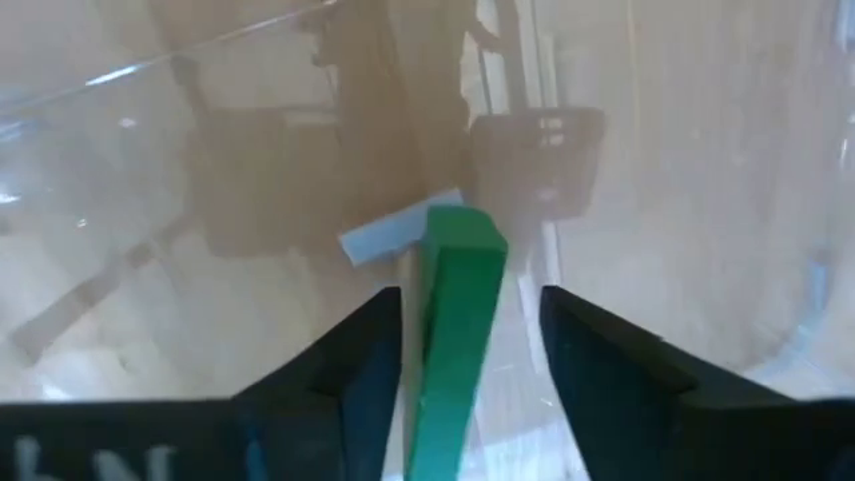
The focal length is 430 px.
Prompt: Are my fingertips within 6.1 cm of the green bar block at 454,314?
Response: Yes

